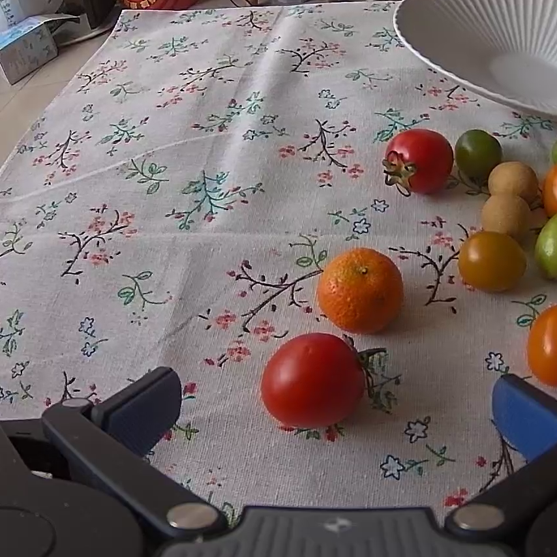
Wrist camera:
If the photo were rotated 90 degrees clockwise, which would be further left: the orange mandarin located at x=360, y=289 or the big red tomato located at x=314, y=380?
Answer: The big red tomato
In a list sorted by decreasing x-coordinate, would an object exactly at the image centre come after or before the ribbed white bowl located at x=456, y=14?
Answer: After
